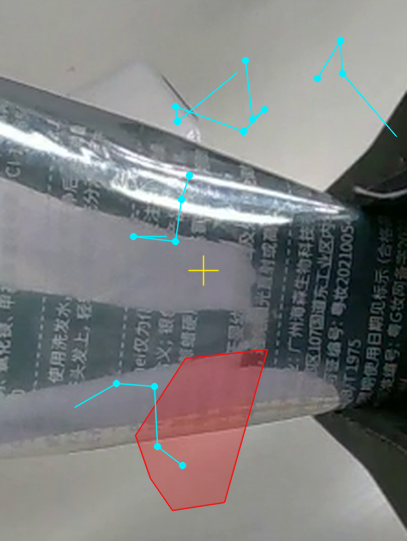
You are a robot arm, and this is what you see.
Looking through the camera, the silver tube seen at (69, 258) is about 10.8cm away.
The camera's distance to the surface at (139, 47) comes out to 43.4cm.
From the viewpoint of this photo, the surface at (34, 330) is 10.8cm away.
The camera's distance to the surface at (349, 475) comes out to 27.0cm.
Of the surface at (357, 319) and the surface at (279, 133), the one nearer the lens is the surface at (357, 319).
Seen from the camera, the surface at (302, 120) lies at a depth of 37.3cm.
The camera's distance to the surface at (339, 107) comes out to 37.3cm.
